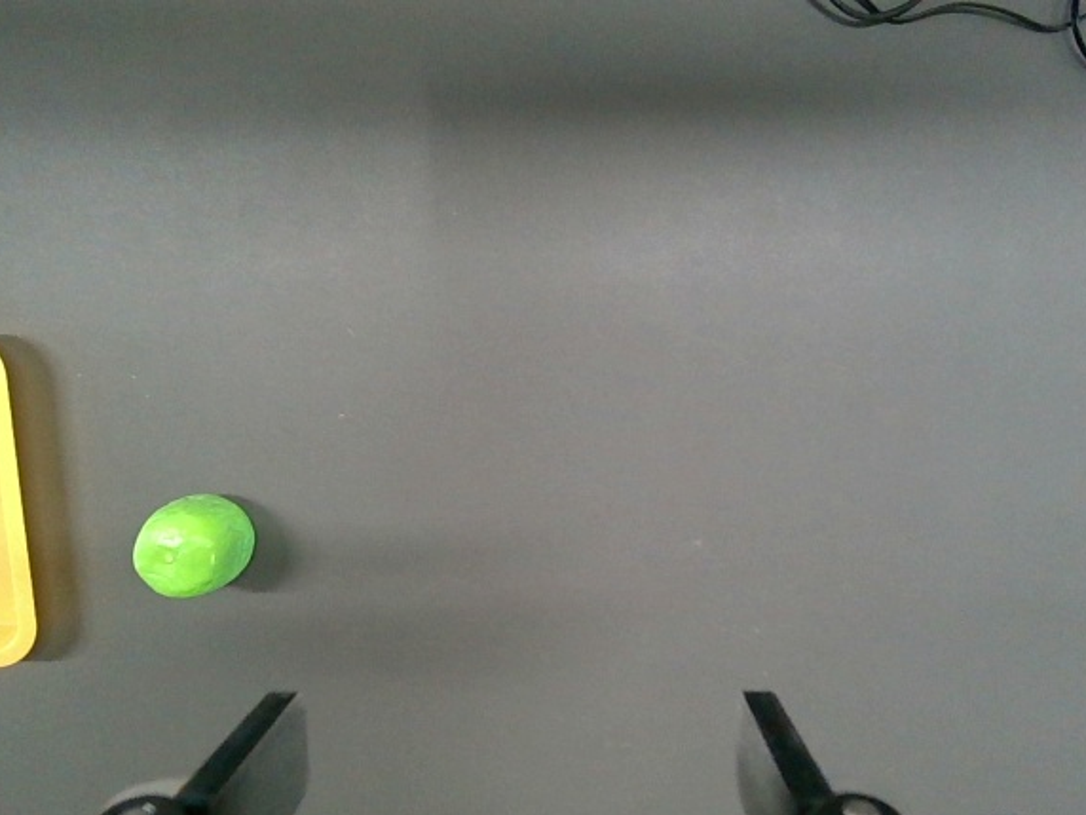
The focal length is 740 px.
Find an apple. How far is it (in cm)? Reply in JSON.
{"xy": [192, 546], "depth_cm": 51.7}
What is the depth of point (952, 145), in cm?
52.2
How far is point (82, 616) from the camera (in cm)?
59.8
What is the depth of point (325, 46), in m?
0.522
